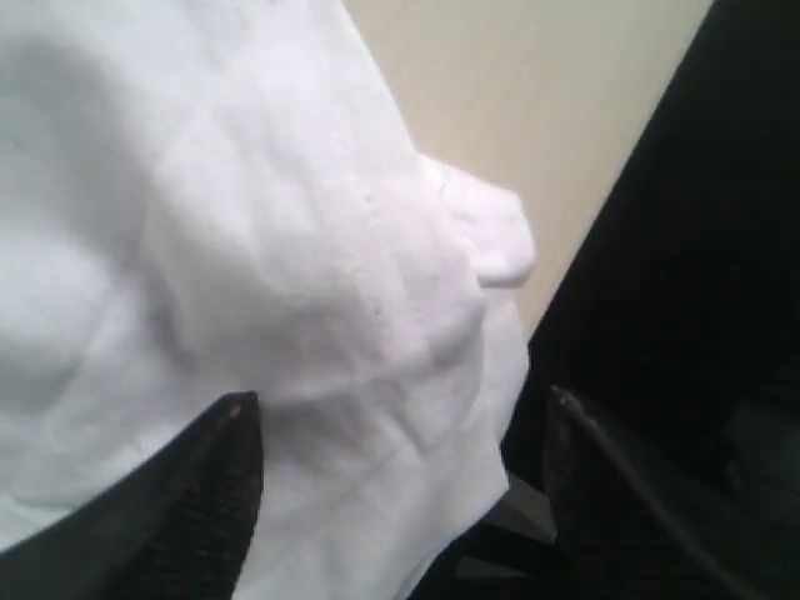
<question>Would the T-shirt @ <251, 250> remain out ahead of the end effector after it moves 3.2 cm forward?</question>
<answer>No</answer>
<question>From the wrist camera, does the T-shirt @ <251, 250> show up left or right of the gripper?</question>
<answer>Left</answer>
